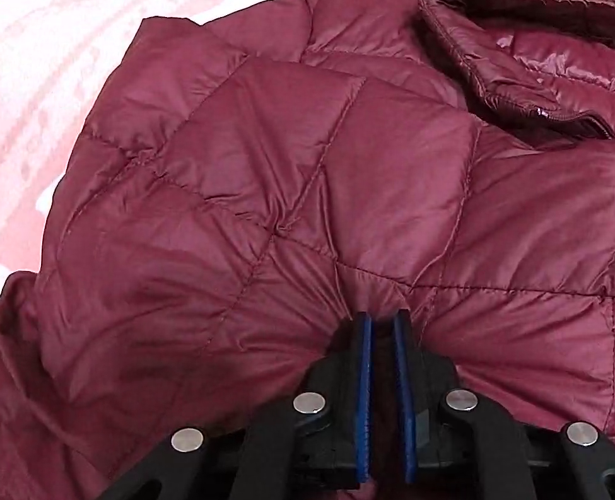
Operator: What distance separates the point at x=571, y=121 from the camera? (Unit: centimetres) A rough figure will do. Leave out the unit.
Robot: 13
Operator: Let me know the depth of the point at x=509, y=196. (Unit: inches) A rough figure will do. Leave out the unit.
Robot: 5
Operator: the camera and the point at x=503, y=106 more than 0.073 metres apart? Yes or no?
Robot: Yes
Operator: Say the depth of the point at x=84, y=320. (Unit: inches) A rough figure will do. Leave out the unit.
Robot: 5
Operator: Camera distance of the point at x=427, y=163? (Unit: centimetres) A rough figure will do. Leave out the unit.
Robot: 13
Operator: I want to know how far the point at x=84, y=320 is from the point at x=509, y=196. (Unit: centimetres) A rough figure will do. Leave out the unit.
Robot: 15
